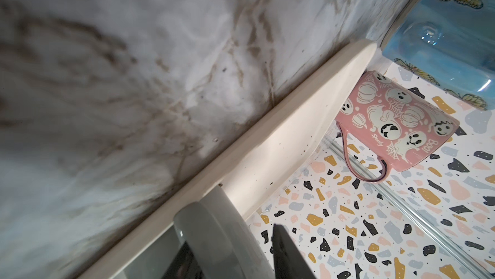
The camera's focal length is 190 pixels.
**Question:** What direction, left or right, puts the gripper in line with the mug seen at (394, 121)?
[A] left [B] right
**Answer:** [B]

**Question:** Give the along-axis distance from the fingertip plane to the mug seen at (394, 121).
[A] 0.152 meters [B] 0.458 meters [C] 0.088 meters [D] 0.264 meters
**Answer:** [A]

